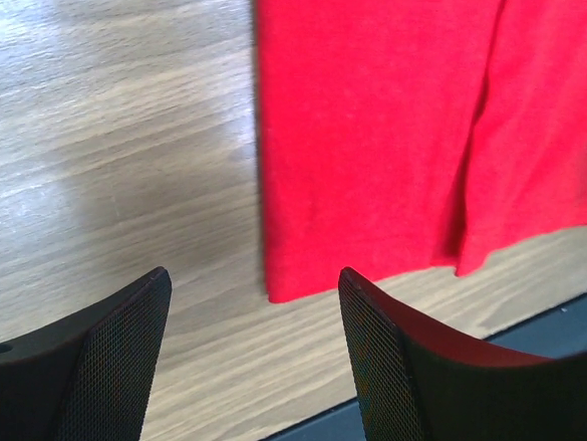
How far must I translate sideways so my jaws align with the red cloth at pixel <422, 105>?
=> 7 centimeters to the right
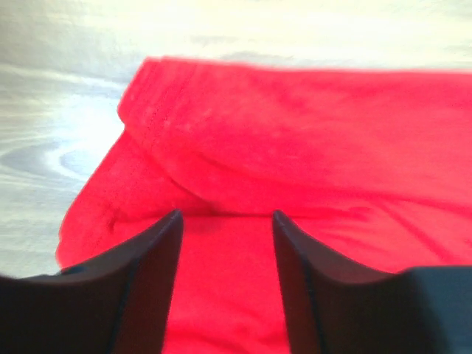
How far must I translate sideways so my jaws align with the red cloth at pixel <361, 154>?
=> 10 centimeters to the right
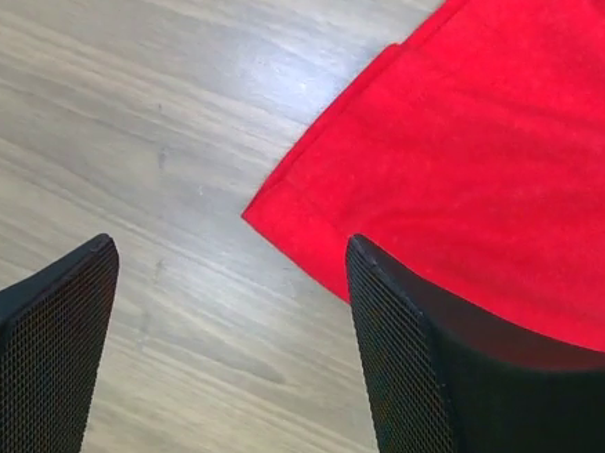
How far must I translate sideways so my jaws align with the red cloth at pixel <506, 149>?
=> 12 centimeters to the right
